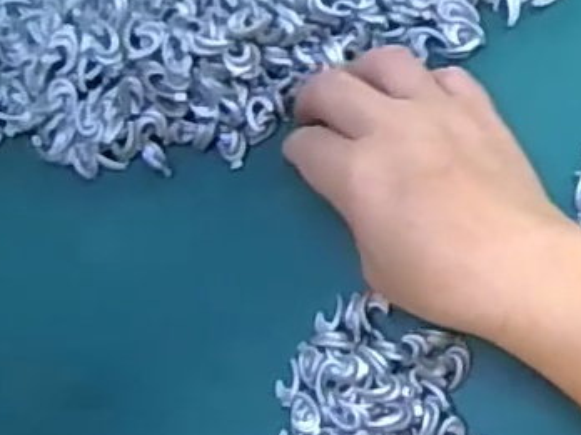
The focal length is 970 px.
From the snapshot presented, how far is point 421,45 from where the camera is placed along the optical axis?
432 millimetres

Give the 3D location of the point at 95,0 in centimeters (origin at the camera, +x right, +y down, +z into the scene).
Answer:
(-8.0, -9.1, 44.6)

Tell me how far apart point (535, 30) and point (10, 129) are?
0.780 ft

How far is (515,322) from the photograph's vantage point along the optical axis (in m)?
0.335

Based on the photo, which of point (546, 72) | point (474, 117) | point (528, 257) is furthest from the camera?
point (546, 72)

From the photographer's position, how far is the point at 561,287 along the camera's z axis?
1.093ft

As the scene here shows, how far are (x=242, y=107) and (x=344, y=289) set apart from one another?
0.292 feet

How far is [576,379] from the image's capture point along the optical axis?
1.077 ft

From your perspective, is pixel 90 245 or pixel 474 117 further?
pixel 90 245

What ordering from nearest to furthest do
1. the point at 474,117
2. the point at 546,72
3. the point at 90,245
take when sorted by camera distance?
the point at 474,117
the point at 546,72
the point at 90,245

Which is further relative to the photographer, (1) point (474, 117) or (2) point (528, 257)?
(1) point (474, 117)

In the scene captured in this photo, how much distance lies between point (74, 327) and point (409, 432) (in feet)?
0.551

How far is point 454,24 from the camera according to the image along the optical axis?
1.392 ft

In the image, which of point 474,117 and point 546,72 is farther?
point 546,72

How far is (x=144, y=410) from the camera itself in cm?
44.6

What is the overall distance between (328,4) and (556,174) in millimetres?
120

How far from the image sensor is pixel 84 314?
0.461m

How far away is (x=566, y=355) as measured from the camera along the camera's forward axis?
12.97 inches

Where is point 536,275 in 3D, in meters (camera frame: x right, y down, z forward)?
(0.087, 0.020, 0.336)

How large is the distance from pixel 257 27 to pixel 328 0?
0.103 feet

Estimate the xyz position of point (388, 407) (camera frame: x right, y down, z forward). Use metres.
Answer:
(0.039, 0.077, 0.385)

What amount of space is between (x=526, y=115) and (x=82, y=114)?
193mm

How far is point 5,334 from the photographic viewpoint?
46.9 cm
